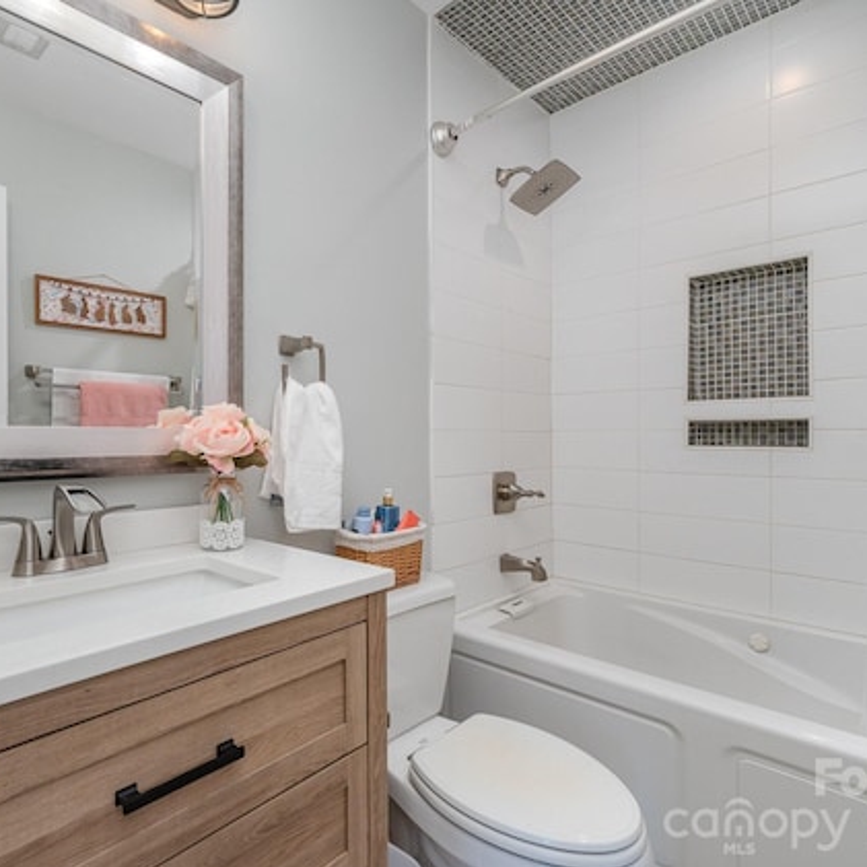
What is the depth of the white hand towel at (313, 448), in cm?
132.6
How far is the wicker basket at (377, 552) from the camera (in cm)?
146.5
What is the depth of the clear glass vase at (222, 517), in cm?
114.7
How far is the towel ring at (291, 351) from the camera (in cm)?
141.5
